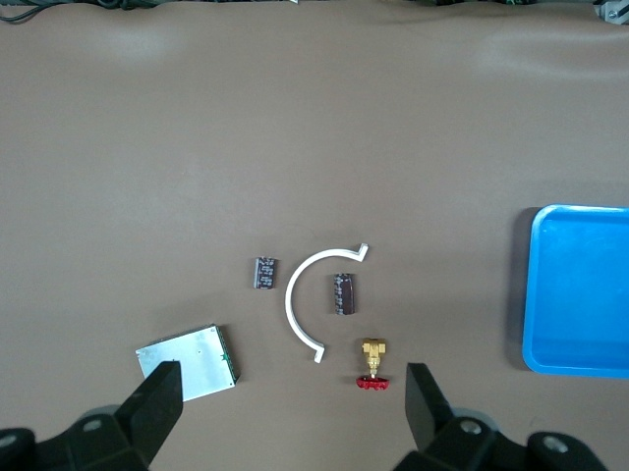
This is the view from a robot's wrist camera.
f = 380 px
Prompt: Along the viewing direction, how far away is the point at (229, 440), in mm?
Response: Around 621 millimetres

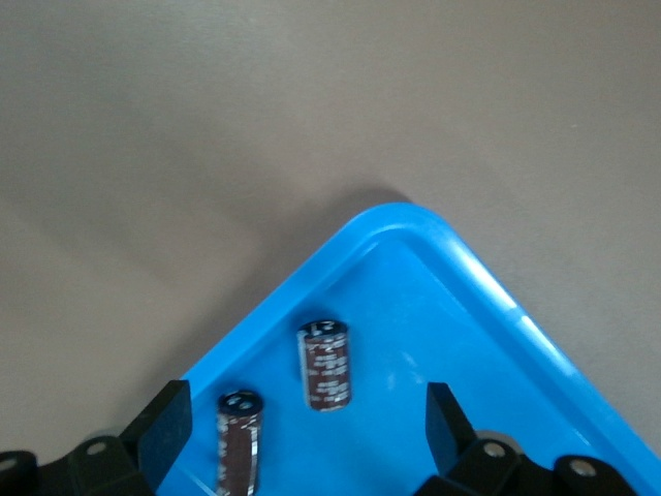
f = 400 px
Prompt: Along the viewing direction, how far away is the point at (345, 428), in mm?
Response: Around 263 millimetres

